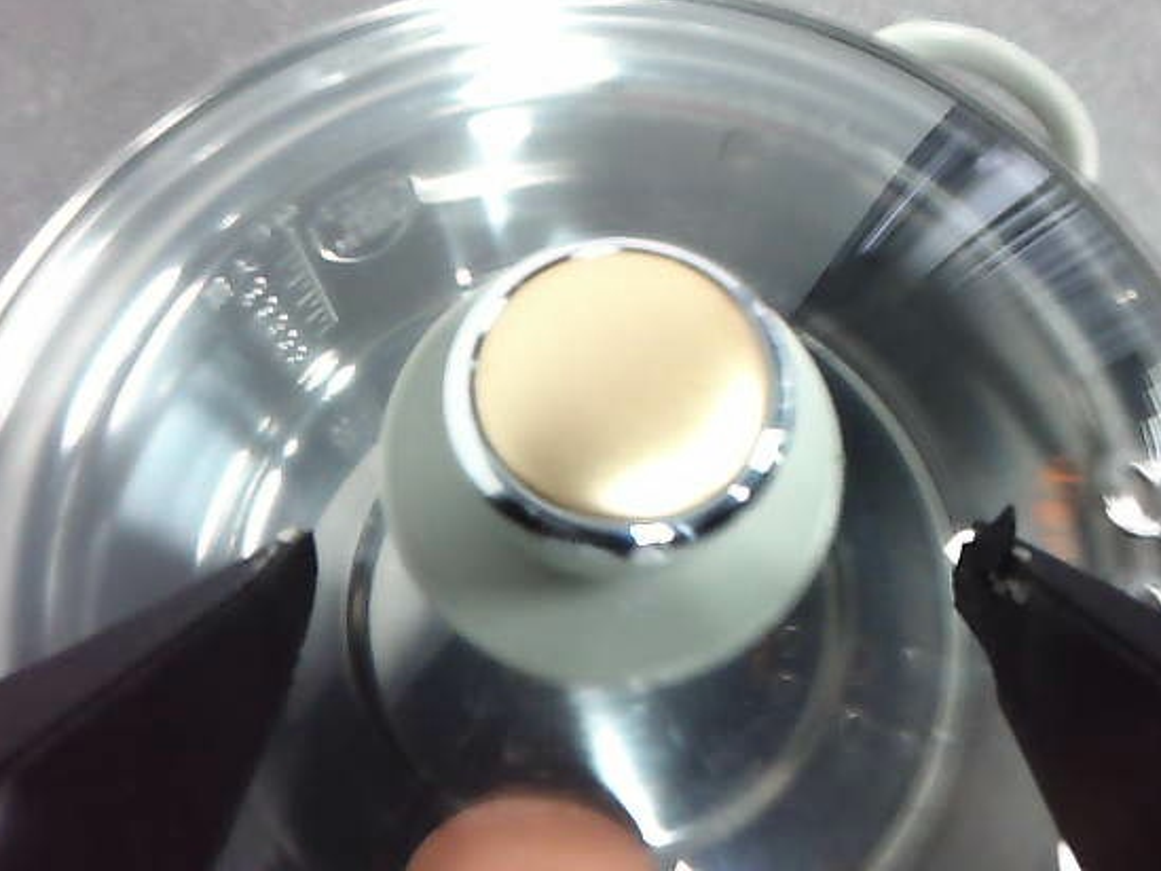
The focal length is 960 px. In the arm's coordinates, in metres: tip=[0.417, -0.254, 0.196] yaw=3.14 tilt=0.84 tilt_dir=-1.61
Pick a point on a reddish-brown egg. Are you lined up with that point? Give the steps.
Reddish-brown egg: pixel (523, 840)
Going straight down, the gripper lands at: (640, 558)
Gap right in the image ≈ -0.022 m
Gap up in the image ≈ -0.032 m
Image right, in the arm's axes = (cos(yaw), sin(yaw)) = (cos(3.14), sin(3.14)) = (-1.000, 0.002)
Image up, in the arm's axes = (-sin(yaw), cos(yaw)) = (-0.002, -1.000)
Move = gap right · image right + gap up · image up = -0.022 · (-1.000, 0.002) + (-0.032) · (-0.002, -1.000) = (0.022, 0.032) m
New position = tip + move = (0.417, -0.254) + (0.022, 0.032) = (0.439, -0.222) m
Length of the move = √(0.022² + 0.032²) = 0.039 m
Lined up (within 0.02 m)? 0.039 ≥ 0.02, so no
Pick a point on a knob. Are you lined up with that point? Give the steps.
Knob: pixel (622, 387)
Going straight down, the gripper lands at: (640, 558)
Gap right in the image ≈ -0.003 m
Gap up in the image ≈ 0.021 m
Image right, in the arm's axes = (cos(yaw), sin(yaw)) = (cos(3.14), sin(3.14)) = (-1.000, 0.002)
Image up, in the arm's axes = (-sin(yaw), cos(yaw)) = (-0.002, -1.000)
Move = gap right · image right + gap up · image up = -0.003 · (-1.000, 0.002) + 0.021 · (-0.002, -1.000) = (0.003, -0.021) m
New position = tip + move = (0.417, -0.254) + (0.003, -0.021) = (0.420, -0.275) m
Length of the move = √(0.003² + (-0.021)²) = 0.021 m
Lined up (within 0.02 m)? 0.021 ≥ 0.02, so no
